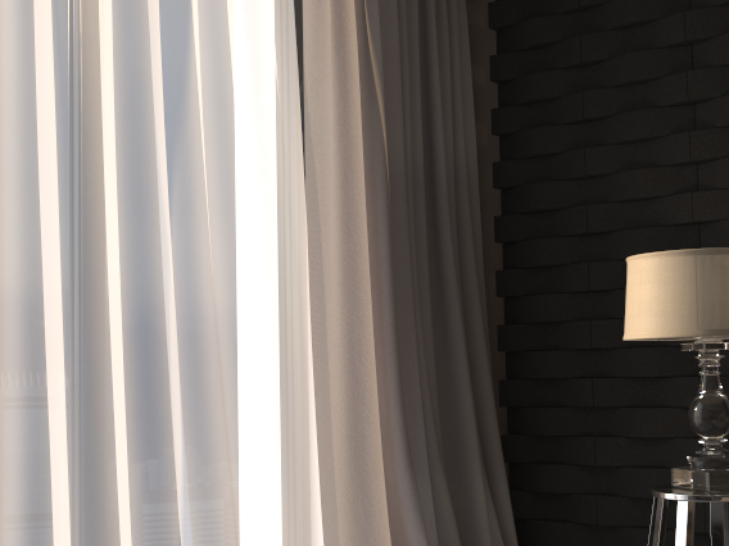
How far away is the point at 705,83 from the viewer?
3.56 m

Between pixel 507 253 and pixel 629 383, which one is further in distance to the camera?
pixel 507 253

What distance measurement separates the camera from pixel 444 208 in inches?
154

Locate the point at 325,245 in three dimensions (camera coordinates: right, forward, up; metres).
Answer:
(-0.11, 3.43, 0.08)

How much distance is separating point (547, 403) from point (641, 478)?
1.52 ft

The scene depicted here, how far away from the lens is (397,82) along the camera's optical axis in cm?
376

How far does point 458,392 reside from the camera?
3820mm

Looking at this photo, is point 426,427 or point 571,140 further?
point 571,140

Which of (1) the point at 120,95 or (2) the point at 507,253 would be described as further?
(2) the point at 507,253

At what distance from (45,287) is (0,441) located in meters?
0.34

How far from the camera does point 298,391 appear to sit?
10.9 feet

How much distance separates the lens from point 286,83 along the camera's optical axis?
3402 mm

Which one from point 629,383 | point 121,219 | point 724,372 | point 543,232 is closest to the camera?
point 121,219

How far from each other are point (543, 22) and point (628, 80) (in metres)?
0.43

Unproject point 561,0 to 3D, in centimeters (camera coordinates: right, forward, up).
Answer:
(70, 396, 97)

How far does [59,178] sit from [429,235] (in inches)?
61.9

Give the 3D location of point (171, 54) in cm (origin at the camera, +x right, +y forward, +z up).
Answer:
(-49, 300, 57)

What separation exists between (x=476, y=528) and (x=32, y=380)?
1749 mm

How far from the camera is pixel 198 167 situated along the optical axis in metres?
3.00

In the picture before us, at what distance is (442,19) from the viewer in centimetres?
411

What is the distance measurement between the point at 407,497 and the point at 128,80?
1495 millimetres

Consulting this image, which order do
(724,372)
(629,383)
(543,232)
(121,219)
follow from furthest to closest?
1. (543,232)
2. (629,383)
3. (724,372)
4. (121,219)

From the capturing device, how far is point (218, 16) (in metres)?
3.13
